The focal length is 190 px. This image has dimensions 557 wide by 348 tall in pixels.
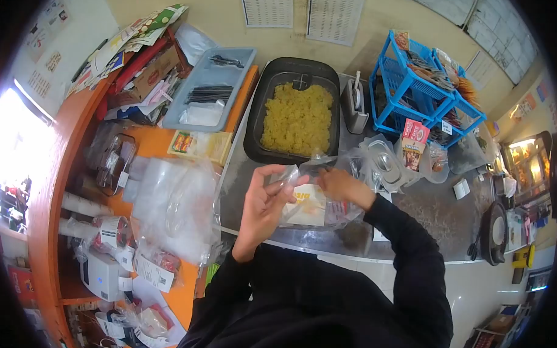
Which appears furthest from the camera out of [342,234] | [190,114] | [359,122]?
[190,114]

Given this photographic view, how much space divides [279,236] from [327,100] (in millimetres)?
527

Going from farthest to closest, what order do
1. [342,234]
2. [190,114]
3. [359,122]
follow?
[190,114] > [359,122] > [342,234]

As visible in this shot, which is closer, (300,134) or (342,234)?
(342,234)

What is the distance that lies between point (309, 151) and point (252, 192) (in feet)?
1.182

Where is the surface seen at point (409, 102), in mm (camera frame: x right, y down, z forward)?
(498, -273, 546)

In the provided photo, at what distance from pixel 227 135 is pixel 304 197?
335mm

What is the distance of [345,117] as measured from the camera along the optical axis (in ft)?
2.221

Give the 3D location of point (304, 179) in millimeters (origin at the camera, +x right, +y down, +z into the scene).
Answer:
(43, 9, 304)

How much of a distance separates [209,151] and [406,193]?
2.463 feet

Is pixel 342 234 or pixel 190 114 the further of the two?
pixel 190 114

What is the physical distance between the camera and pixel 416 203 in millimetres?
571

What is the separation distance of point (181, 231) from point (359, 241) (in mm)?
589

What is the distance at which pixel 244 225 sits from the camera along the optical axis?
279 millimetres

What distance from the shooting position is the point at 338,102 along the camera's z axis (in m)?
0.689

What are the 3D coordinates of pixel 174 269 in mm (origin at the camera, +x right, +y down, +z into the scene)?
(-341, 313, 489)

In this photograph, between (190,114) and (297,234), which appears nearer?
(297,234)

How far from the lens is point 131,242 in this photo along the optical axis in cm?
51.5

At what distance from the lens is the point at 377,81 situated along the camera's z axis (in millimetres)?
703

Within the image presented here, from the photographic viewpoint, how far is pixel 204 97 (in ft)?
2.260

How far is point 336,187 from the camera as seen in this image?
0.391 meters

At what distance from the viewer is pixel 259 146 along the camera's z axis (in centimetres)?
59.5

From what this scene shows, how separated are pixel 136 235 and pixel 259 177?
48.4cm
